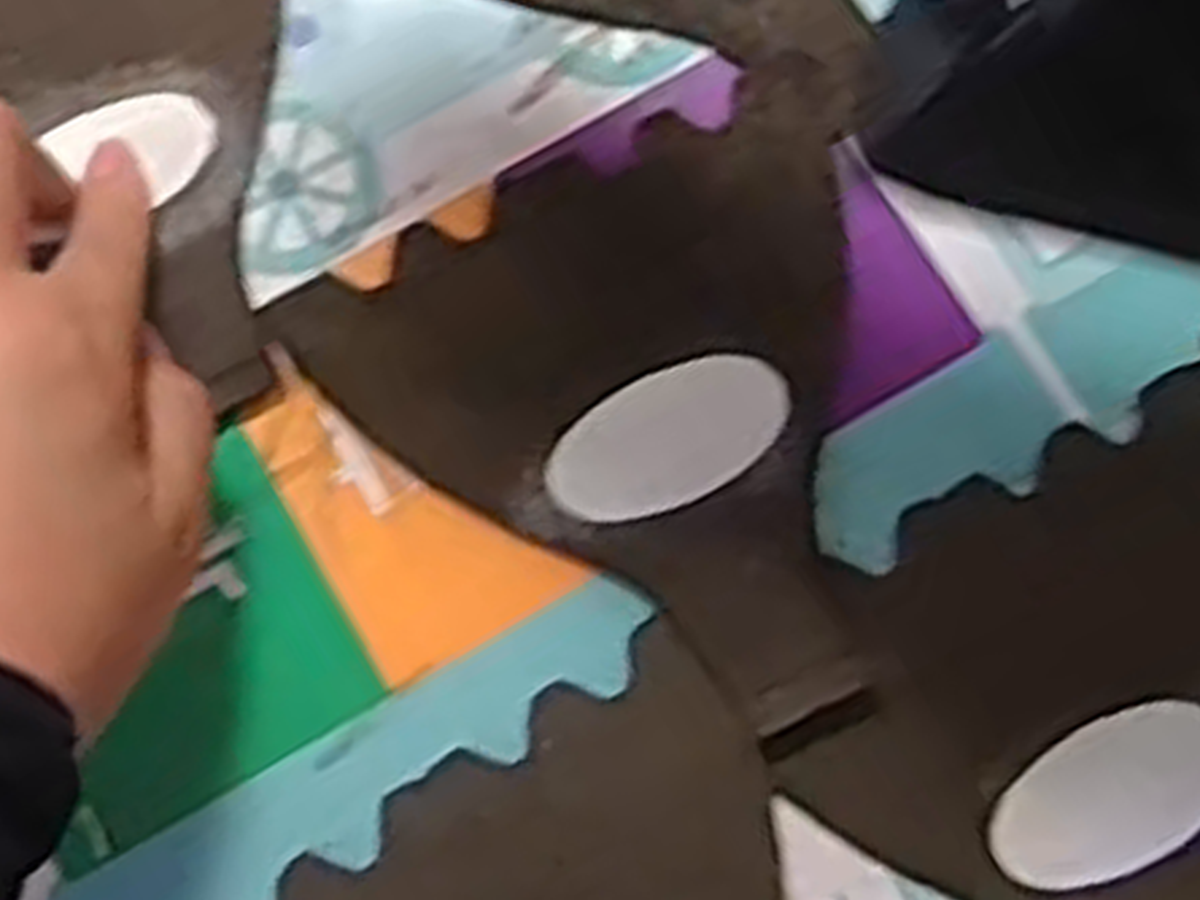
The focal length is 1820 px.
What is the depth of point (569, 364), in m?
0.37
